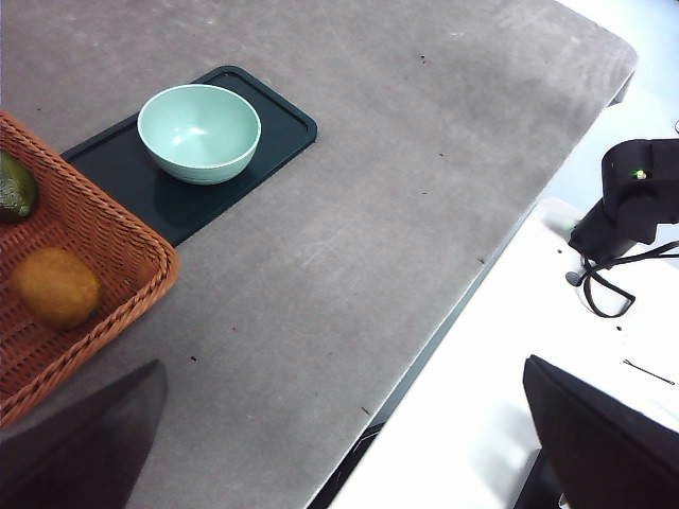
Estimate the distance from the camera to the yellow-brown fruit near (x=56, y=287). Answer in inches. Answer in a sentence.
Along the camera's viewing axis, the yellow-brown fruit near (x=56, y=287) is 14.8 in out.

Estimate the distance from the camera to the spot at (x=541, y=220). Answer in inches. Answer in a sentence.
Along the camera's viewing axis, the spot at (x=541, y=220) is 22.9 in out.

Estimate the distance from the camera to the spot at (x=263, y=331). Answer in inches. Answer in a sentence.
Along the camera's viewing axis, the spot at (x=263, y=331) is 17.6 in out.

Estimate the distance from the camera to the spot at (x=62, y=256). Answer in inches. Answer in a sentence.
Along the camera's viewing axis, the spot at (x=62, y=256) is 15.6 in out.

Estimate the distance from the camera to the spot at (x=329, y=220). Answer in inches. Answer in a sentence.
Along the camera's viewing axis, the spot at (x=329, y=220) is 20.9 in out.

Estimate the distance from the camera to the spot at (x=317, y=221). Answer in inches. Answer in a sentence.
Along the camera's viewing axis, the spot at (x=317, y=221) is 20.7 in out.

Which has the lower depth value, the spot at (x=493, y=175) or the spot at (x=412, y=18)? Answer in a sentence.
Of the spot at (x=412, y=18) and the spot at (x=493, y=175), the one nearer the lens is the spot at (x=493, y=175).

